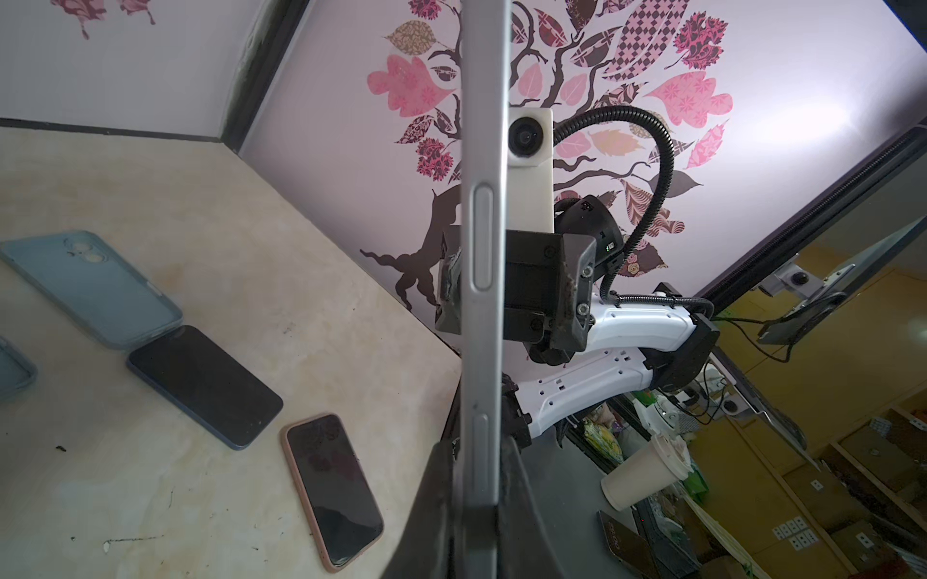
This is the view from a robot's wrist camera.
Query: Longest side of the dark phone at pixel column 181, row 363 — how long?
Result: ~14.7 cm
Query: distance camera the pink phone case at pixel column 287, row 451
Result: ~37.0 cm
